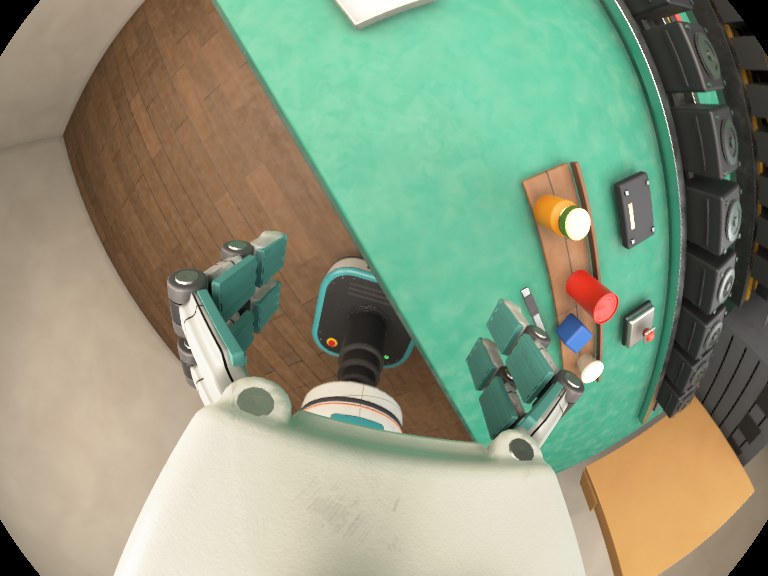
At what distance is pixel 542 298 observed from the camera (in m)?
0.447

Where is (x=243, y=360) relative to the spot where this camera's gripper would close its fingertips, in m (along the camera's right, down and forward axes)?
(-0.036, 0.009, -0.090)

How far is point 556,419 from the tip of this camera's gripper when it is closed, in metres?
0.103

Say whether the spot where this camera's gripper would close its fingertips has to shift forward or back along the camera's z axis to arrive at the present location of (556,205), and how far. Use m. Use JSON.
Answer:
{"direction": "forward", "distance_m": 0.158}

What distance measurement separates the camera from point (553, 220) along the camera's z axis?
0.313m

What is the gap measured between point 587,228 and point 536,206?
9.1cm

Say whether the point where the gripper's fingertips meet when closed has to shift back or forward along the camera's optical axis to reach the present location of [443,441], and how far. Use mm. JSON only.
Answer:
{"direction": "back", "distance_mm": 94}

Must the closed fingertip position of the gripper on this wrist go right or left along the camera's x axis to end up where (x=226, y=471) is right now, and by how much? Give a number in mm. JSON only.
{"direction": "left", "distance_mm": 26}

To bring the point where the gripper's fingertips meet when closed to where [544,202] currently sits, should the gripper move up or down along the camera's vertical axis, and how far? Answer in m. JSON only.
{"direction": "up", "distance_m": 0.135}

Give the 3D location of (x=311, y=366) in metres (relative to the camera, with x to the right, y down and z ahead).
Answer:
(-0.438, 0.474, 1.546)

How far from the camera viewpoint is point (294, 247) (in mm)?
1216

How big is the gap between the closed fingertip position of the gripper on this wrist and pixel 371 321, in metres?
0.899

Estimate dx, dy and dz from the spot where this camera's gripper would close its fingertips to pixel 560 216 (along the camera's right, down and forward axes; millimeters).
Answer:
(234, -104, 149)

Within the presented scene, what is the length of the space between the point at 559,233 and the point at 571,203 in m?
0.047

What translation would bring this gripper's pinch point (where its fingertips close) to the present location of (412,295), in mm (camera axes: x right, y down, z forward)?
(47, 4, 307)

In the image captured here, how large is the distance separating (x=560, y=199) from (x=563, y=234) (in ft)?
0.173

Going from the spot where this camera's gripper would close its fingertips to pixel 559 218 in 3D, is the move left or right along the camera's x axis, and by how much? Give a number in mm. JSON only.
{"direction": "right", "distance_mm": 233}

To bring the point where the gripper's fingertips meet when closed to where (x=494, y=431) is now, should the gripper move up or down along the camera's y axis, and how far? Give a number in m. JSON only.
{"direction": "down", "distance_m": 0.059}

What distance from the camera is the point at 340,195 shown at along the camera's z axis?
0.387 m

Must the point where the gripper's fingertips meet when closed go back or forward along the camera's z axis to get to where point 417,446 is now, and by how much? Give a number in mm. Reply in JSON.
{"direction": "back", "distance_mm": 97}
